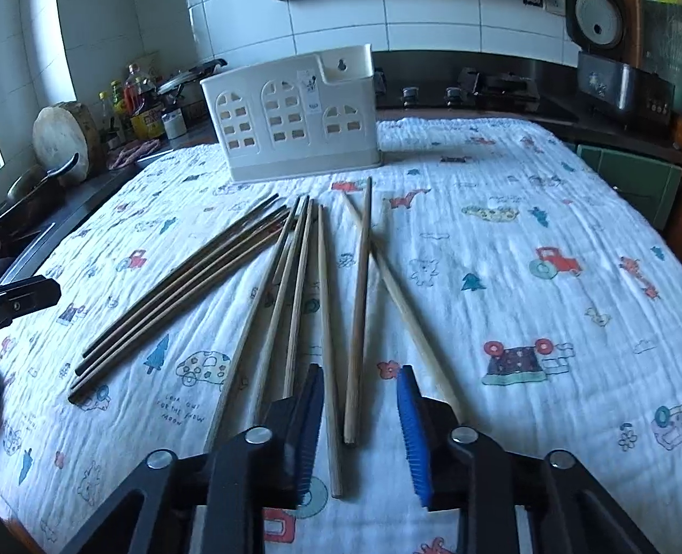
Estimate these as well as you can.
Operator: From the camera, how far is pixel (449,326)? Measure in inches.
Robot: 7.0
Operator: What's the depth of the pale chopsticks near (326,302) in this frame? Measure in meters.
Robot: 0.201
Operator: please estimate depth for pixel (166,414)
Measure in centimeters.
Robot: 15.7
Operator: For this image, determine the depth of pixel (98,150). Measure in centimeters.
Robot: 74.9
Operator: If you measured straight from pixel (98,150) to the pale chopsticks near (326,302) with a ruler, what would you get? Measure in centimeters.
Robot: 100.0
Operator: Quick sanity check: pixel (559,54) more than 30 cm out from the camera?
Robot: yes
